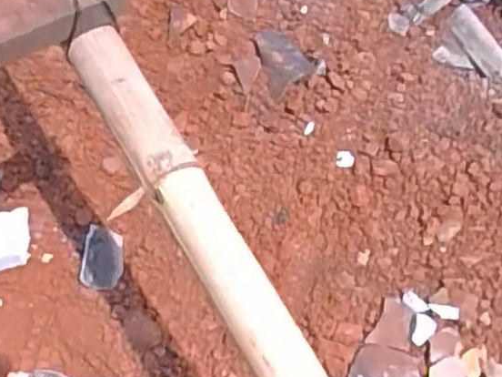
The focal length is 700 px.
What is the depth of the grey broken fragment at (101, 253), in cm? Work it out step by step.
Endpoints: (104, 225), (96, 291)
Physical span ≈ 10.2 cm
Span in pixels = √((104 − 96)² + (291 − 225)²) = 66 px
Distance from the camera = focal length × physical span ÷ span in pixels = 700 × 10.2 ÷ 66 = 108.2 cm
